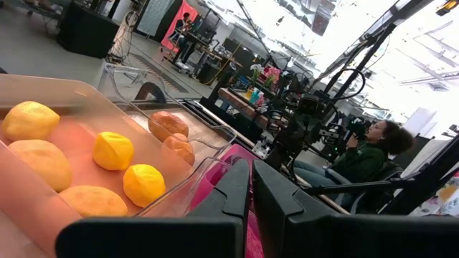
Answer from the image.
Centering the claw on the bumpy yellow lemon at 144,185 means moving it 12.2 cm left and 11.3 cm down.
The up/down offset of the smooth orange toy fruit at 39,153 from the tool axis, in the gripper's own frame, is 4.4 cm down.
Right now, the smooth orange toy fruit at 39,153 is 23.6 cm from the gripper tips.
